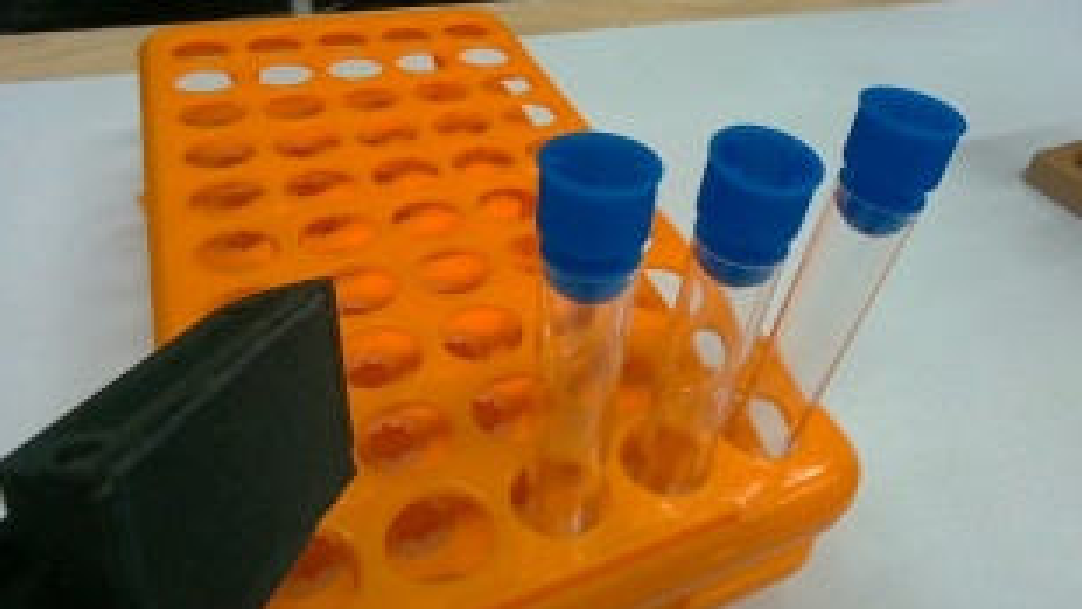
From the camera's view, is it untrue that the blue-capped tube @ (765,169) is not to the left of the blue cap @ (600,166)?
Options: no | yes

no

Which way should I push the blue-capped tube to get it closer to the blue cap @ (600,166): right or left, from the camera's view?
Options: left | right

left

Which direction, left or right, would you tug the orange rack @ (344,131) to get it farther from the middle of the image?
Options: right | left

left

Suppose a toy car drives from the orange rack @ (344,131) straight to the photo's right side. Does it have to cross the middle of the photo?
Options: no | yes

yes

